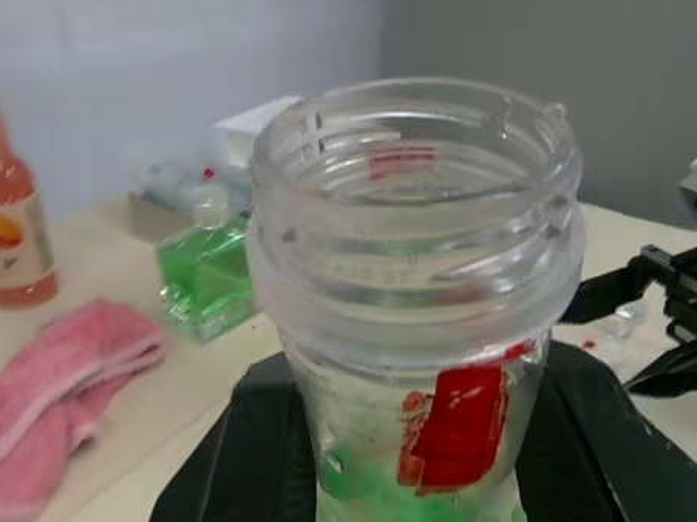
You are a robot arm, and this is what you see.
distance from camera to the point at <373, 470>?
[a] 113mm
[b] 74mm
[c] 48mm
b
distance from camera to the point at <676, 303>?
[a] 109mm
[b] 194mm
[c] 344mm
c
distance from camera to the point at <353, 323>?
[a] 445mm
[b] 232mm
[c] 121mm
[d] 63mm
d
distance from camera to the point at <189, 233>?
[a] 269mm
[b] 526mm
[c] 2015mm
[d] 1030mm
b
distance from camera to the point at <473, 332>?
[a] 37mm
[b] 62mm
b
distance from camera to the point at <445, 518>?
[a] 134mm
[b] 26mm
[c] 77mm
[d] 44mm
c
